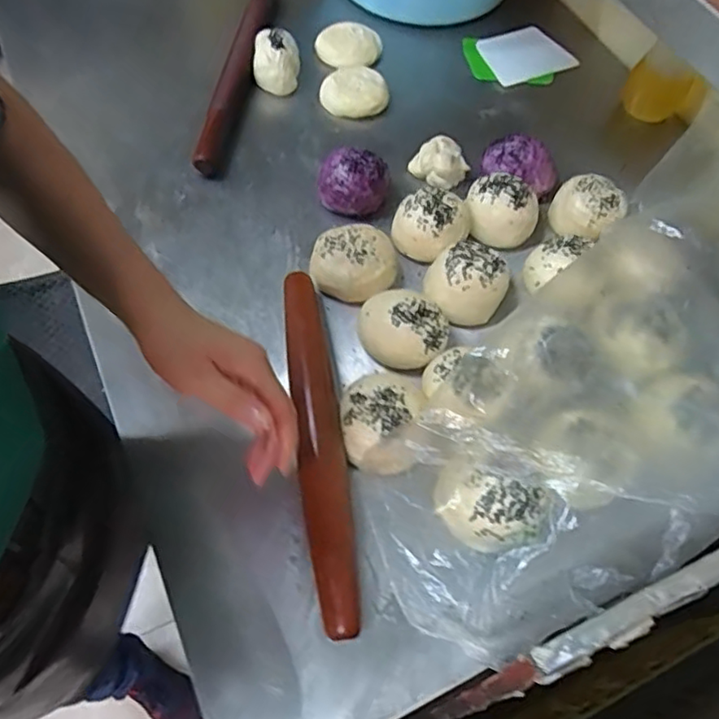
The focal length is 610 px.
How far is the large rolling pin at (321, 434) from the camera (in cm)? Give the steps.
Endpoints: (302, 271), (341, 641)
Actual size ≈ 33.8 cm
Apparent size = √((341 - 302)² + (641 - 271)²) = 372 px
Distance from the camera = focal length × actual size / apparent size = 610 × 33.8 / 372 = 55.4 cm
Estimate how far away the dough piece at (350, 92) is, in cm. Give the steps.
Endpoints: (318, 92), (389, 92)
Actual size ≈ 9.6 cm
Apparent size = 389 - 318 = 71 px
Distance from the camera = focal length × actual size / apparent size = 610 × 9.6 / 71 = 82.5 cm
